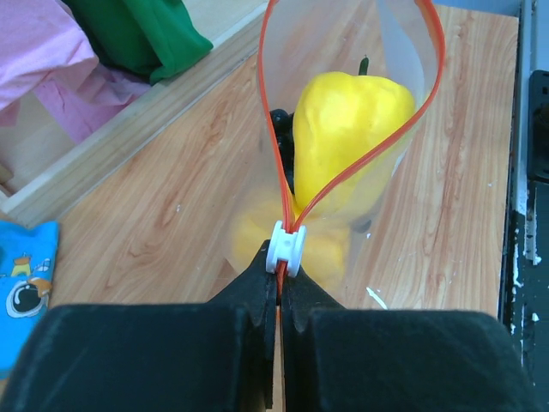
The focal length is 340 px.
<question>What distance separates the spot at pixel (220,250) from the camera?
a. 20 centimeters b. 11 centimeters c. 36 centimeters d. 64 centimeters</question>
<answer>c</answer>
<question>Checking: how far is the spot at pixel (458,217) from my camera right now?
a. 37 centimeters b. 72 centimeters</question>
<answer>a</answer>
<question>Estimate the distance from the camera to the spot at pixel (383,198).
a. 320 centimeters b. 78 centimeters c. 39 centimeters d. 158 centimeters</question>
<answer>c</answer>
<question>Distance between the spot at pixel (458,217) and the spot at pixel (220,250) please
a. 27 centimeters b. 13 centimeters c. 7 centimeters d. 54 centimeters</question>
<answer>a</answer>
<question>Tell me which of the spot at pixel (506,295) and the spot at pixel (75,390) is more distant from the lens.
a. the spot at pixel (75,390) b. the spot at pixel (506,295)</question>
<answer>b</answer>
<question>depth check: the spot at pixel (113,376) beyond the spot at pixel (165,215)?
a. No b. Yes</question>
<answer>a</answer>
